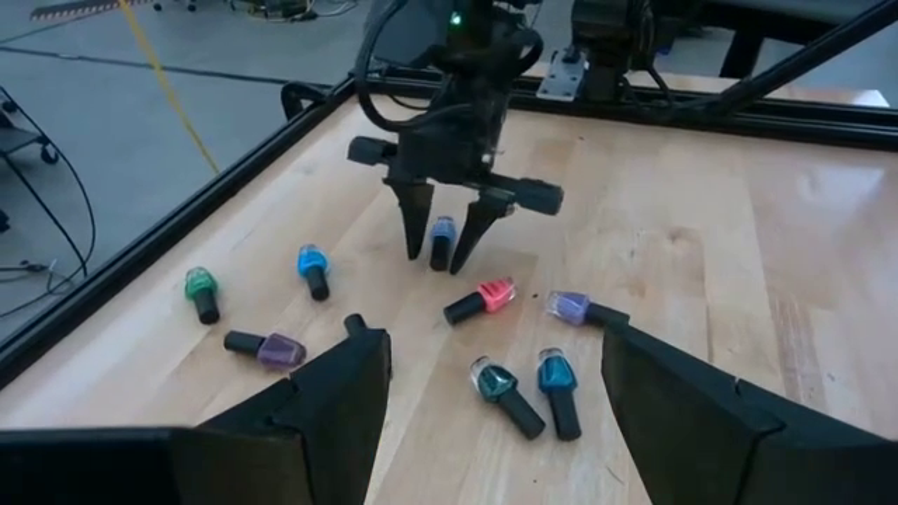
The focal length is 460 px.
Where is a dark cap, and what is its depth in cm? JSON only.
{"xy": [242, 342], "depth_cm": 33.7}
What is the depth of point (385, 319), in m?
0.366
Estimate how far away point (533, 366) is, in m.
0.326
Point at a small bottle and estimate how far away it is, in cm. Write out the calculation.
Pixel: (494, 293)
Edges: (443, 311), (514, 289)
Span in the image = sqrt((514 - 443)**2 + (311 - 289)**2) = 74 px
Actual span ~ 6.0 cm
Depth = focal length * actual span / span in the image = 460 * 6.0 / 74 = 37.3 cm
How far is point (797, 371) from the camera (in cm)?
31.3
